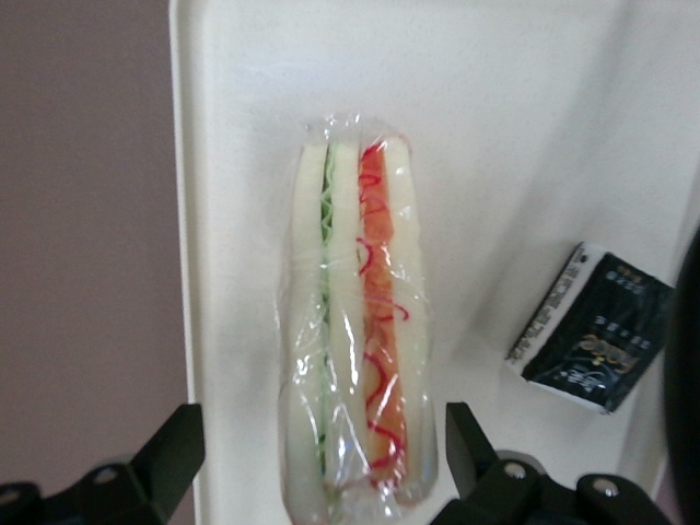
larger camera distance the spot at (164, 363) or the spot at (210, 125)	the spot at (164, 363)
camera depth of the small black packet at pixel (596, 346)	195mm
the spot at (104, 18) camera range	180mm
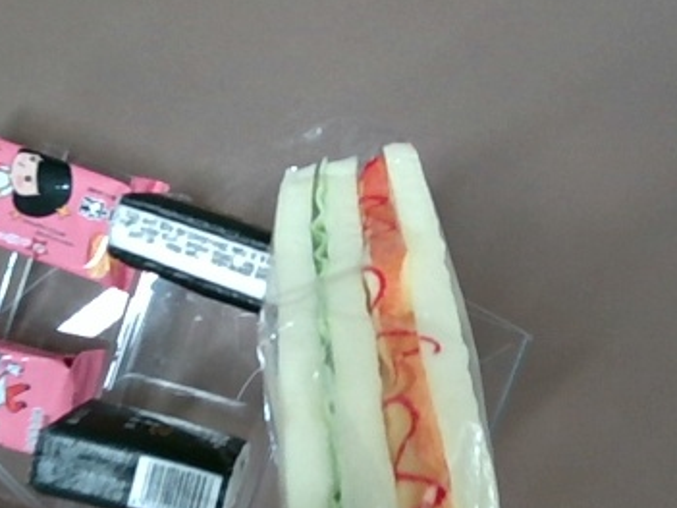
larger camera distance the sandwich at pixel (375, 377) or the spot at (245, 244)	the spot at (245, 244)
camera depth of the spot at (647, 335)	412mm
the spot at (666, 423) camera range	412mm
